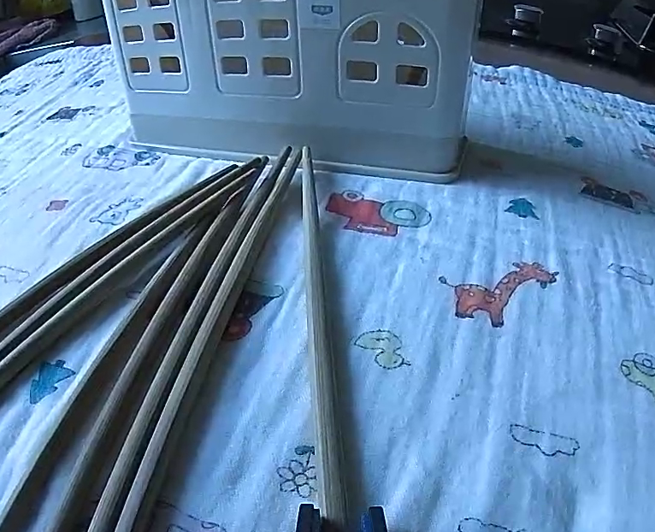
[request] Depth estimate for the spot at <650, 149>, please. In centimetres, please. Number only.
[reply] 31.4
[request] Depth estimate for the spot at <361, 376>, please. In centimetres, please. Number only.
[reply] 15.6
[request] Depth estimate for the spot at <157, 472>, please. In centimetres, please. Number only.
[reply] 12.9
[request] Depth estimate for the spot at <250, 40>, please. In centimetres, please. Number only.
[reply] 23.1
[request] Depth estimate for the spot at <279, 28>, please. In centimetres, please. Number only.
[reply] 22.4
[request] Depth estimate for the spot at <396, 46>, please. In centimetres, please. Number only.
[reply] 21.7
